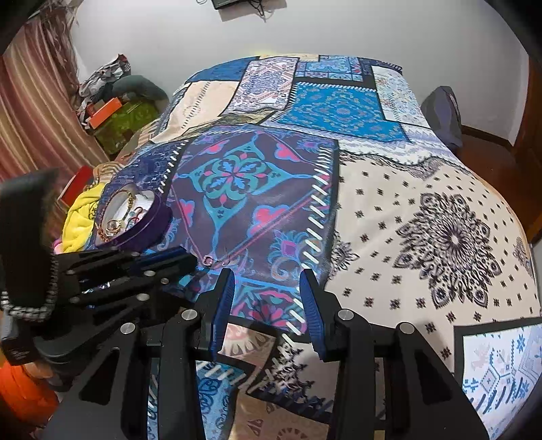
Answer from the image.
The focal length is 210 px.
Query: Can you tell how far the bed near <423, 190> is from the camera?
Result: 14.5 centimetres from the camera.
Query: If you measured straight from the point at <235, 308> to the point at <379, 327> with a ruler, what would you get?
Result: Estimated: 11.9 centimetres.
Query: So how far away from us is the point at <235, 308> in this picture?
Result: Close to 15.9 centimetres.
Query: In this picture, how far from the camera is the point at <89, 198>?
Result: 44.6 centimetres.
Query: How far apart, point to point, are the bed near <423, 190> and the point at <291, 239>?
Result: 13.1 centimetres or so.
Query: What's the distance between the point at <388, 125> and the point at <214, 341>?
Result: About 46.2 centimetres.
